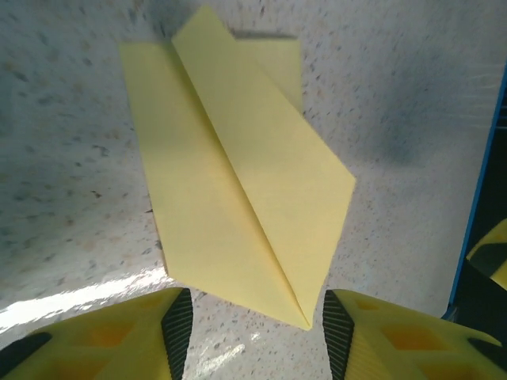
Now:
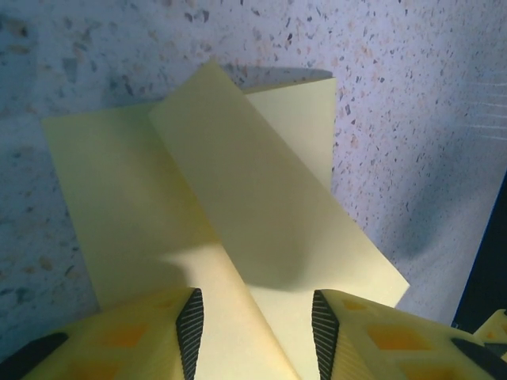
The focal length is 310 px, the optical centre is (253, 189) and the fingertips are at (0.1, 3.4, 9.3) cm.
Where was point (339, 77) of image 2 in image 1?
[302, 41]
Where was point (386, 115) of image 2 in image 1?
[345, 77]
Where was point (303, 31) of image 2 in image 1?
[272, 5]
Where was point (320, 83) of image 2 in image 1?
[287, 44]
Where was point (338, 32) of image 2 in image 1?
[299, 8]
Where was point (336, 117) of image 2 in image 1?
[302, 72]
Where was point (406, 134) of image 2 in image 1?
[367, 96]
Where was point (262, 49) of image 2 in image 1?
[244, 16]
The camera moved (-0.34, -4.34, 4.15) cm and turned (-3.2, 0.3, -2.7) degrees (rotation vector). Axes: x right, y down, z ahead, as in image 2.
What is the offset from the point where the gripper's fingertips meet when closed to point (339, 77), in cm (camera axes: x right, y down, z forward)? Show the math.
Match in image 1: (302, 41)
Lens distortion: small
With the camera's turn undone = (302, 41) rotated by (3.2, -0.3, 2.7) degrees = (309, 22)
Disparity in y = 22 - 77 = -55 px
Pixels from centre = 22 - 189 = -167 px
Depth = (focal length * move down - pixels from centre * move ahead) / disparity = (310 * (-4.34) - (-167) * 4.15) / (-55) = (-1345.4 - (-693.05)) / (-55) = -652.35 / (-55) = 11.9 cm
Right of the camera = (x - centre x) * depth / focal length = (339 - 253) * 11.9 / 310 = 3.3 cm
Down from the camera = (y - centre y) * depth / focal length = (77 - 189) * 11.9 / 310 = -4.3 cm
From the fingertips = (right, down, depth) - fingertips = (3.3, -4.3, 11.9) - (0.1, 3.4, 9.3) = (3.2, -7.7, 2.6) cm
Is that point where the fingertips would close? no
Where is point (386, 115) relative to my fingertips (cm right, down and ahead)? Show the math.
Match in image 1: (345, 77)
Lens distortion: small
With the camera's turn undone = (345, 77) rotated by (3.2, -0.3, 2.7) degrees = (351, 62)
Disparity in y = 62 - 115 = -53 px
Pixels from centre = 62 - 189 = -127 px
Depth = (focal length * move down - pixels from centre * move ahead) / disparity = (310 * (-4.34) - (-127) * 4.15) / (-53) = (-1345.4 - (-527.05)) / (-53) = -818.35 / (-53) = 15.4 cm
Right of the camera = (x - centre x) * depth / focal length = (386 - 253) * 15.4 / 310 = 6.6 cm
Down from the camera = (y - centre y) * depth / focal length = (115 - 189) * 15.4 / 310 = -3.7 cm
From the fingertips = (right, down, depth) - fingertips = (6.6, -3.7, 15.4) - (0.1, 3.4, 9.3) = (6.5, -7.1, 6.1) cm
Is that point where the fingertips would close? no
